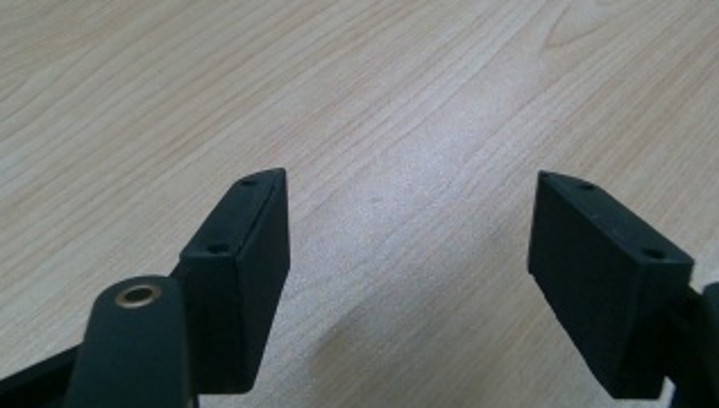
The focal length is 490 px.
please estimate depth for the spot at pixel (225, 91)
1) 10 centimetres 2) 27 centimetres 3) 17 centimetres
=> 3
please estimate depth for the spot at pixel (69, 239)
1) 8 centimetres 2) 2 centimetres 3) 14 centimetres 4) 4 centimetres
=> 3
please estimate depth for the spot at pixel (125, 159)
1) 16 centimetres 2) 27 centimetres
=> 1
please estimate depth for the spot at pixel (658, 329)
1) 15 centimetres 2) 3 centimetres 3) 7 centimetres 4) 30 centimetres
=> 3
